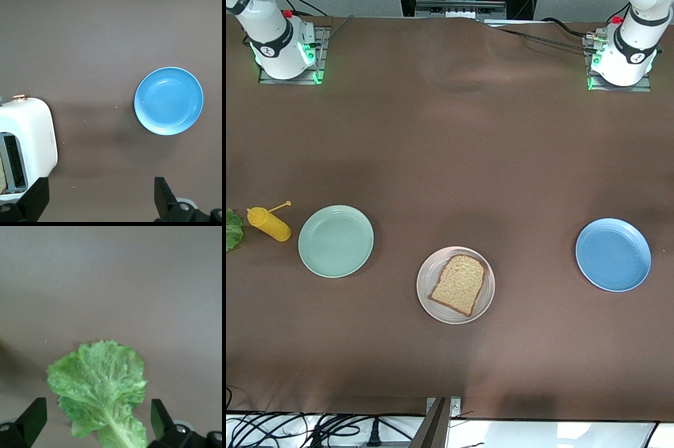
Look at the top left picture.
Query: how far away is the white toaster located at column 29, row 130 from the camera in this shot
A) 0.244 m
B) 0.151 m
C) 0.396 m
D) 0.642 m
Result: C
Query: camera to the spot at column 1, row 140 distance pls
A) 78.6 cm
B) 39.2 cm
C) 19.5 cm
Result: B
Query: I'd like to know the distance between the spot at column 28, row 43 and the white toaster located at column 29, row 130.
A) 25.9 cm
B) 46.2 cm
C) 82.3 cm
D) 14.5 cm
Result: A
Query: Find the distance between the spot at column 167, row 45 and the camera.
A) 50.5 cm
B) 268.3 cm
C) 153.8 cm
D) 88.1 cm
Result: A
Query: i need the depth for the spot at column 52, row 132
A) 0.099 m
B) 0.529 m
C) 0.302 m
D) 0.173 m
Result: B
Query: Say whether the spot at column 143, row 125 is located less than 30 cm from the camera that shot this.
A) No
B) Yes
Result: A
